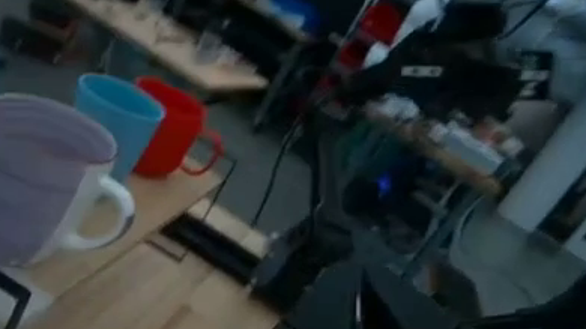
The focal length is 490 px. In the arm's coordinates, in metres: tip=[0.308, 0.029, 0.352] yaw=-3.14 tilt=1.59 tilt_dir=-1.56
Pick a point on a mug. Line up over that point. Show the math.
Mug: at (32, 181)
Where the gripper would land: below the picture
Error right in the picture ≈ -0.153 m
Error up in the picture ≈ 0.203 m
Picture right, in the arm's axes = (cos(yaw), sin(yaw)) = (cos(-3.14), sin(-3.14)) = (-1.000, -0.002)
Picture up, in the arm's axes = (-sin(yaw), cos(yaw)) = (0.002, -1.000)
Move = error right × picture right + error up × picture up = -0.153 × (-1.000, -0.002) + 0.203 × (0.002, -1.000) = (0.153, -0.203) m
Target = tip + move = (0.308, 0.029) + (0.153, -0.203) = (0.461, -0.174) m
Distance to move = √(0.153² + (-0.203)²) = 0.254 m
Lined up before the move (within 0.02 m)? 0.254 ≥ 0.02, so no
